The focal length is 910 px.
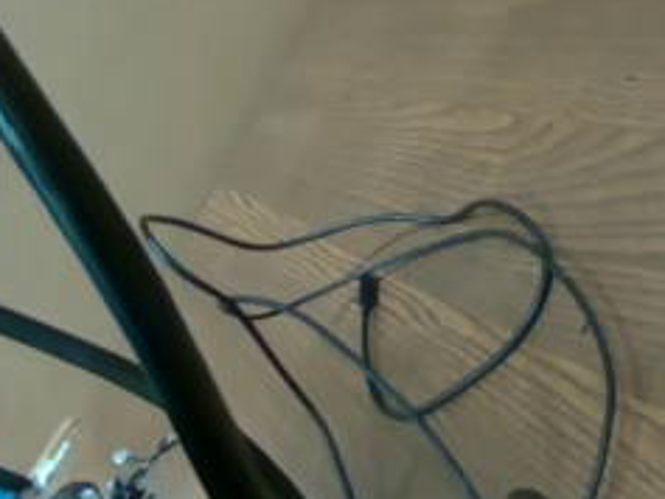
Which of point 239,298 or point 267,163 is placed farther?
point 267,163

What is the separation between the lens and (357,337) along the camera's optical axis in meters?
0.59

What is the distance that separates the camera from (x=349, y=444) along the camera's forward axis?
54.1 centimetres

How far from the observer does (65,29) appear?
0.91m

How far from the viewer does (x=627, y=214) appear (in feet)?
1.44

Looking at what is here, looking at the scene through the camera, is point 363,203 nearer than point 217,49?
Yes

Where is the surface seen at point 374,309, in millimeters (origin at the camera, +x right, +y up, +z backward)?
(27, -38, -588)

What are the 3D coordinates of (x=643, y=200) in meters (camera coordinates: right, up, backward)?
(0.149, 0.024, -0.436)

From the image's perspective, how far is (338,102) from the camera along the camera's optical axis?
0.81 metres

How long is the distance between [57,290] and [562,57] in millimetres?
608

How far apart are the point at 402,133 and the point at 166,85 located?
371 millimetres

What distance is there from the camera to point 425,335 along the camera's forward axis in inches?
20.87

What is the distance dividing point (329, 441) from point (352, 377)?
4.2cm

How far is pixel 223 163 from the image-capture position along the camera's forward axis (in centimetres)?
99.1

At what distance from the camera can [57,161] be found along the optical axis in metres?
0.09

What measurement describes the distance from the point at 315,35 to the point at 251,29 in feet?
0.26

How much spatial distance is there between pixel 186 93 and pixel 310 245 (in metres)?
0.33

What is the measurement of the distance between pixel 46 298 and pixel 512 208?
598 mm

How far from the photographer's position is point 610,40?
20.37 inches

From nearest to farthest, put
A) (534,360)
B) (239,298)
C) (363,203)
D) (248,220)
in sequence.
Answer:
(534,360) < (363,203) < (239,298) < (248,220)

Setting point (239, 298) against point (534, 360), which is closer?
point (534, 360)

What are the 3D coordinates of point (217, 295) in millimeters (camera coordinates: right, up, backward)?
(-102, -40, -811)

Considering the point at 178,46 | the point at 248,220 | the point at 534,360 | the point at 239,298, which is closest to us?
the point at 534,360
